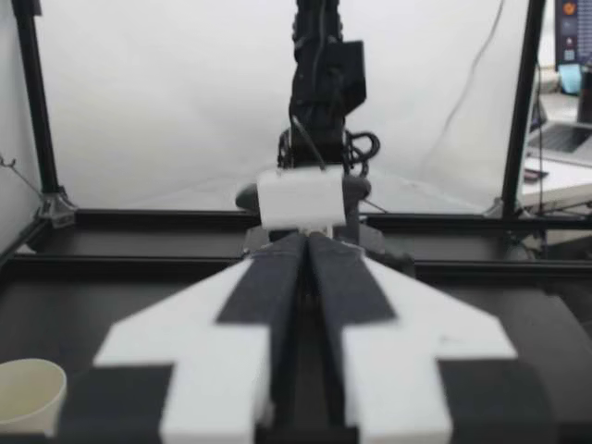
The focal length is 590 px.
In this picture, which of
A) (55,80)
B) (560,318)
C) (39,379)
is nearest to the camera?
(39,379)

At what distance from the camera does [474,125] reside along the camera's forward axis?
2.881ft

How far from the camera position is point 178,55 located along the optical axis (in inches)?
31.98

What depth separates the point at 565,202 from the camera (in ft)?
3.260

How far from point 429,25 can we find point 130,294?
536mm

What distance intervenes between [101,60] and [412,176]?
478mm

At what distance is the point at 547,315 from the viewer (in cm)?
62.7

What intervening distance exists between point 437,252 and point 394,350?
72.3cm

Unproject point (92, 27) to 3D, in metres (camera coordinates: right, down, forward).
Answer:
(-0.297, -0.257, 0.789)

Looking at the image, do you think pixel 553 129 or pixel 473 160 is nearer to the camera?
pixel 473 160

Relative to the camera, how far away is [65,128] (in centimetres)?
83.5

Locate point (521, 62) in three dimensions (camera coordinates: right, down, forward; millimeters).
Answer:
(289, -218, 822)

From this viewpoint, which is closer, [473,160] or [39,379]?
[39,379]

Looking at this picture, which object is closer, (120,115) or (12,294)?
(12,294)

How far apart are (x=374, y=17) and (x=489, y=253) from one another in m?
0.359

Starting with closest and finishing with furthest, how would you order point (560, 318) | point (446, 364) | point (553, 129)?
1. point (446, 364)
2. point (560, 318)
3. point (553, 129)

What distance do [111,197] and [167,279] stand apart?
24.0cm

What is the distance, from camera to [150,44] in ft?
2.636

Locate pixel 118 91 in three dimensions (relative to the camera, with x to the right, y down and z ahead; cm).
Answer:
(-27.3, -17.8, 82.4)

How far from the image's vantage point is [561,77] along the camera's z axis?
1501 mm

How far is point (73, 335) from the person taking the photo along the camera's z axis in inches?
23.49

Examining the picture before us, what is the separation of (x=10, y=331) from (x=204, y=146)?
0.374 meters

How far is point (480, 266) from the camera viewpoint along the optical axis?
2.332ft
